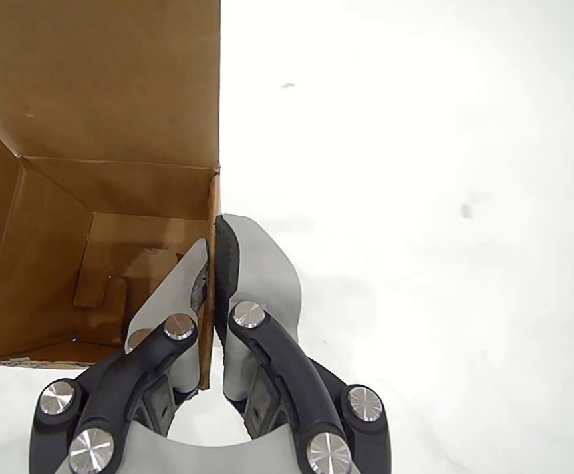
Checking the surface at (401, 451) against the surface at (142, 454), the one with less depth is the surface at (142, 454).
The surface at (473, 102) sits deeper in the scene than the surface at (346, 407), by 19.1 cm.
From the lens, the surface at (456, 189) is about 24.7 cm away.
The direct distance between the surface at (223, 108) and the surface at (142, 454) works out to 24.8 cm.
